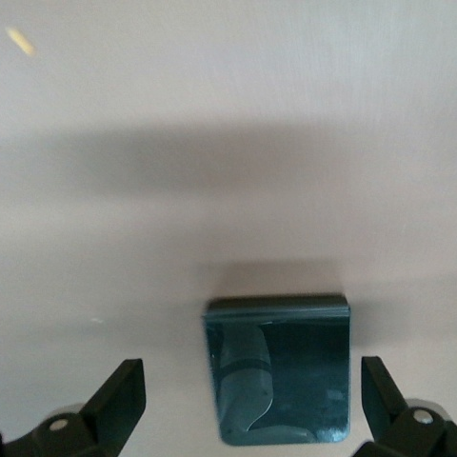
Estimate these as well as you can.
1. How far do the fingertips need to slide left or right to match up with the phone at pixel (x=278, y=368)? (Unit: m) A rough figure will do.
right 0.01 m
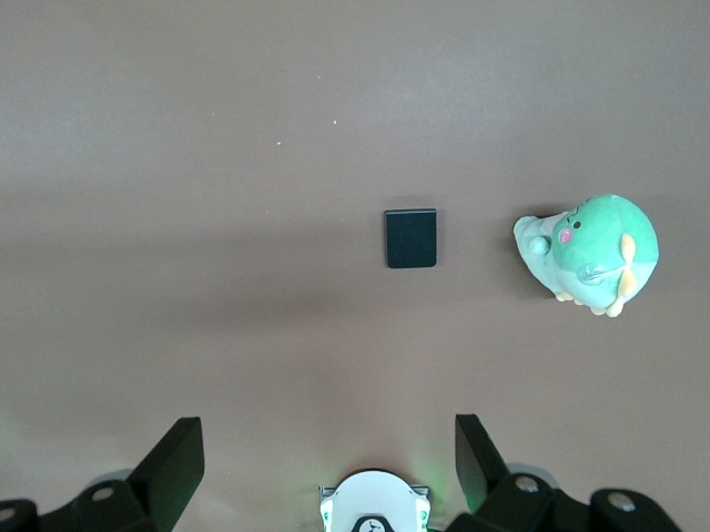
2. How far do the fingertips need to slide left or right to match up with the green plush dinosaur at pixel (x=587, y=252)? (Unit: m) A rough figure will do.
right 0.26 m
